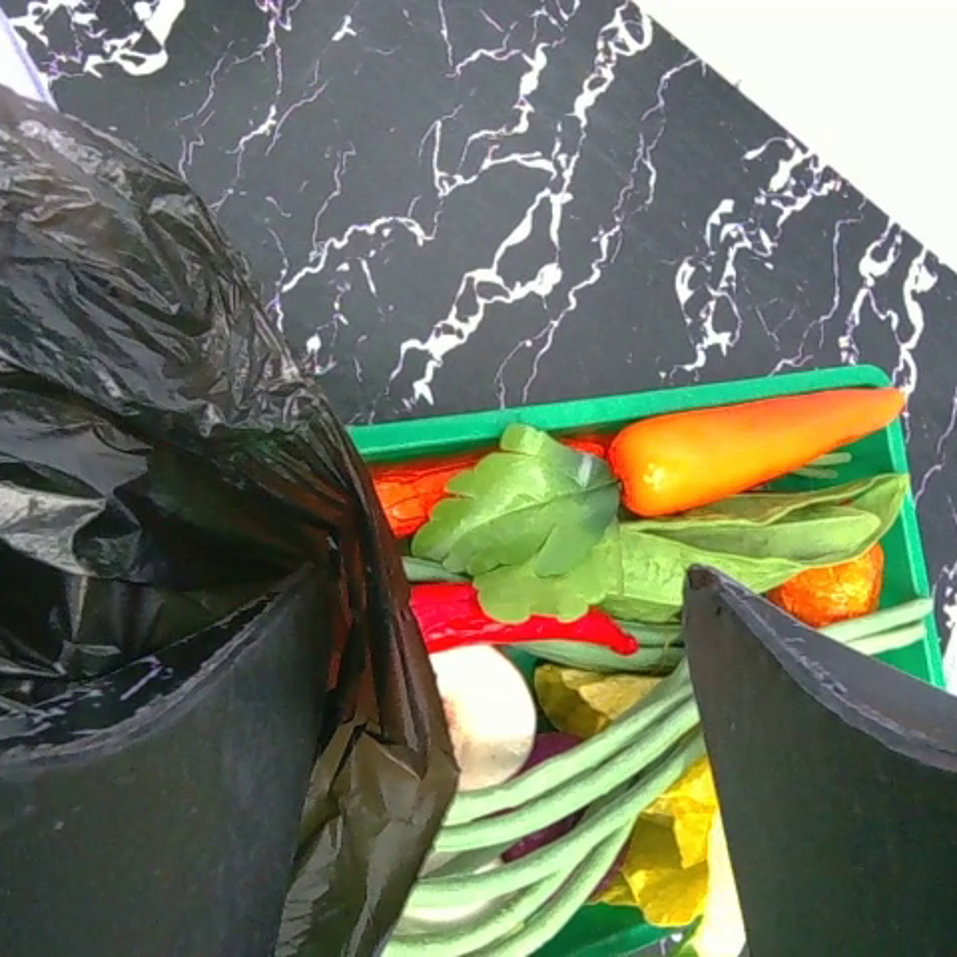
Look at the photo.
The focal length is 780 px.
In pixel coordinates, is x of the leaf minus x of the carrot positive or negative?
Negative
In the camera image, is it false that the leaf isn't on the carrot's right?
No
